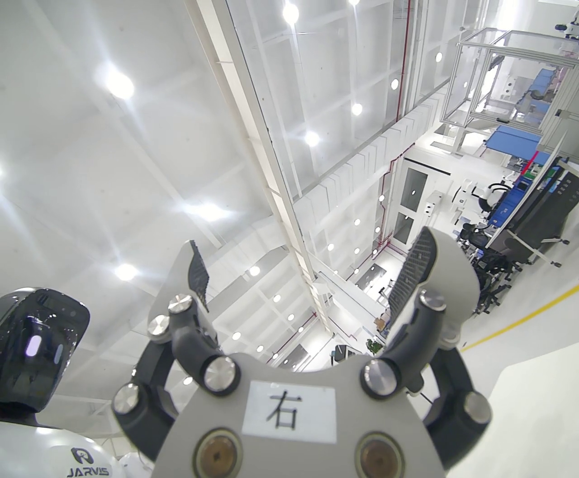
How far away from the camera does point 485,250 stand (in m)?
3.745

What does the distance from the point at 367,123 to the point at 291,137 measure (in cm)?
213.7

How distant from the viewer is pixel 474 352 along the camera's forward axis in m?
2.916

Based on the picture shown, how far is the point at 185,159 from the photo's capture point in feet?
10.369

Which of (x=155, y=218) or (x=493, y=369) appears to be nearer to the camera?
(x=493, y=369)

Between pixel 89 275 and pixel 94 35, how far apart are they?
303.6 cm

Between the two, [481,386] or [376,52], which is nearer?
[481,386]

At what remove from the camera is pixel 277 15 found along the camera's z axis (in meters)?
2.894

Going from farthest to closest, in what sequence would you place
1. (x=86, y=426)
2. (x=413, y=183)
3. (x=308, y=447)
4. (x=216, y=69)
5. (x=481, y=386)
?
(x=413, y=183) → (x=86, y=426) → (x=216, y=69) → (x=481, y=386) → (x=308, y=447)

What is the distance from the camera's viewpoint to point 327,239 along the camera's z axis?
5584 millimetres

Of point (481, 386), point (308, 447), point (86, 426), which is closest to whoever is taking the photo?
point (308, 447)

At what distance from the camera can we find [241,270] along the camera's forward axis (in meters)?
4.304

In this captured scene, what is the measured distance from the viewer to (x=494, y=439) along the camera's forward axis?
1.345 ft

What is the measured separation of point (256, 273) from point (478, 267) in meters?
4.359

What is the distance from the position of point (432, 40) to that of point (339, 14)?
2.386 meters

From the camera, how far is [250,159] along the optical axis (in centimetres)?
357.6

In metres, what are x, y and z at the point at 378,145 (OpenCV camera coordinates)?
(1.917, -1.880, 4.907)

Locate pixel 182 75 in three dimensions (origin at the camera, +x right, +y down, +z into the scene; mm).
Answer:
(-1462, -1986, 2669)

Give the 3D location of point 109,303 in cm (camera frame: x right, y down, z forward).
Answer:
(-299.1, 122.9, 323.5)

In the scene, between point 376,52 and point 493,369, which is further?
point 376,52

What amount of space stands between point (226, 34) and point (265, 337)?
641.0 cm

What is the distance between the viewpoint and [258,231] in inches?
163.79

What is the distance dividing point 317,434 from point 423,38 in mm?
6044
